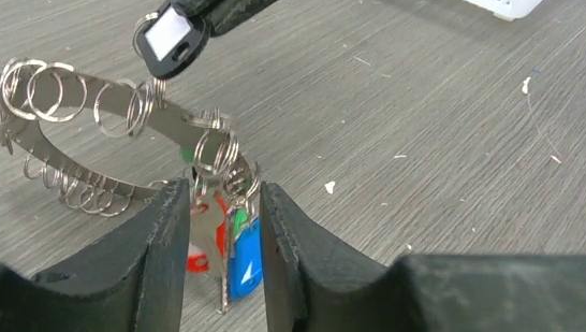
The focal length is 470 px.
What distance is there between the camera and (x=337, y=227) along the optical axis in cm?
30.7

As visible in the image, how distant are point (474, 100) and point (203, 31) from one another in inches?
13.34

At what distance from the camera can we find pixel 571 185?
36.7 cm

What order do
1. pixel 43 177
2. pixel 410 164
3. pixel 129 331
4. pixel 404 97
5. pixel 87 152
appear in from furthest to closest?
pixel 404 97 → pixel 410 164 → pixel 87 152 → pixel 43 177 → pixel 129 331

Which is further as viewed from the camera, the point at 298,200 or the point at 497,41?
the point at 497,41

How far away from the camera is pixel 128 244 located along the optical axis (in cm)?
9.0

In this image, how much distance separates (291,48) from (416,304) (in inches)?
15.93

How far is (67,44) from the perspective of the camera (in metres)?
0.378

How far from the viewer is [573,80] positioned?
0.458 metres

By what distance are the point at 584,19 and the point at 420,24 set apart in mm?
196

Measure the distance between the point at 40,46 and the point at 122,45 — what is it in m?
0.071

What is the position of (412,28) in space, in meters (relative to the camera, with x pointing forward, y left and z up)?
(0.476, -0.118, 0.138)

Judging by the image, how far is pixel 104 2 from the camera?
42.7cm

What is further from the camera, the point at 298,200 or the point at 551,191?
the point at 551,191

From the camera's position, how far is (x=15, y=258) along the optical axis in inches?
9.89

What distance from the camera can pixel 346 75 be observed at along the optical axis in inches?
16.12

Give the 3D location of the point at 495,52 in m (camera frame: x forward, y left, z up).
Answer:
(0.470, -0.194, 0.111)
